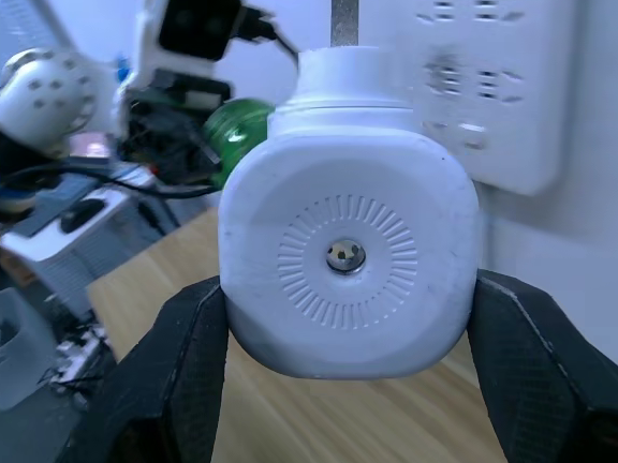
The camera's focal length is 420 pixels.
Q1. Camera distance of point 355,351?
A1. Approx. 9.0 centimetres.

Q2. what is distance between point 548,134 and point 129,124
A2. Approx. 21.7 centimetres.

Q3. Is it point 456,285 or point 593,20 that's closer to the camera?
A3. Point 456,285.

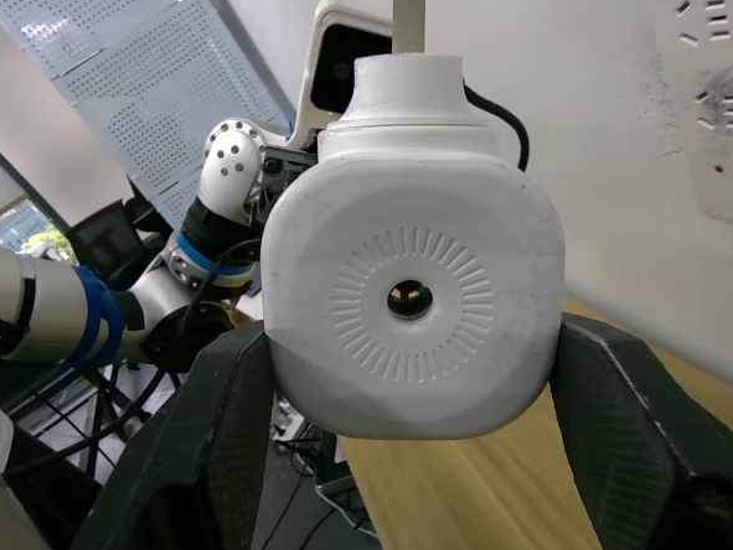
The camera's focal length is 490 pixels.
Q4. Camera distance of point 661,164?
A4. Approx. 29.6 centimetres.

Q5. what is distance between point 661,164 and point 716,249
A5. Approx. 6.4 centimetres.

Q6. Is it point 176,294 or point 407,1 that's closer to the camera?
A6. Point 407,1.

